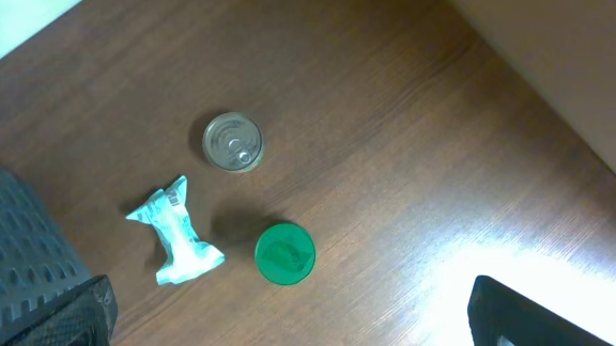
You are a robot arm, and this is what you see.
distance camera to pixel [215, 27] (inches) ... 19
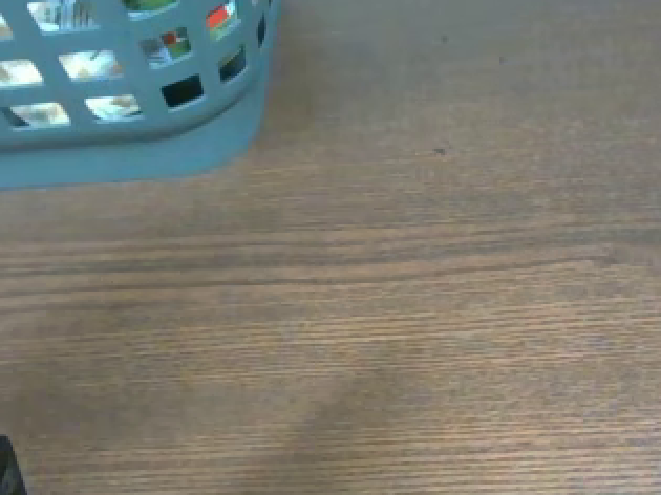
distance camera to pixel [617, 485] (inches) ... 8
